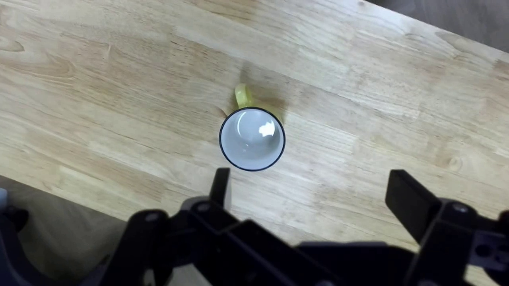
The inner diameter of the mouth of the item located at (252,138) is 8.7 centimetres.
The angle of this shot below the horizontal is 72°.
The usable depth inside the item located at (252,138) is 7.7 centimetres.
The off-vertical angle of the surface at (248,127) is 88°.
